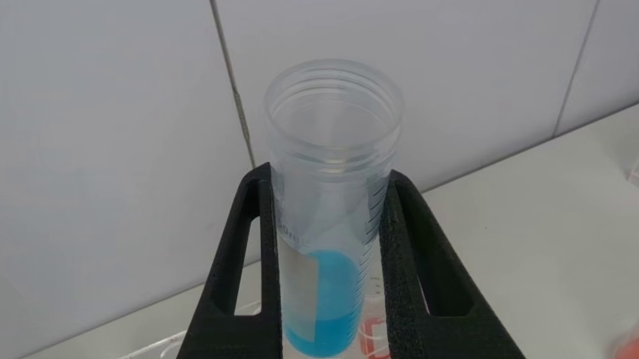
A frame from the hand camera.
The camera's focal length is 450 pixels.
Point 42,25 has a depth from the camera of 26.6 cm.
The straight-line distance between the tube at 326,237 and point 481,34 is 39.1 cm.
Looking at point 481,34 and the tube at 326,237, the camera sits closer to the tube at 326,237.
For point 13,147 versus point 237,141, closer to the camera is point 13,147.
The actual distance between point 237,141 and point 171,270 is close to 15.6 cm.
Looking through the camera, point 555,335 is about 40.7 cm away.
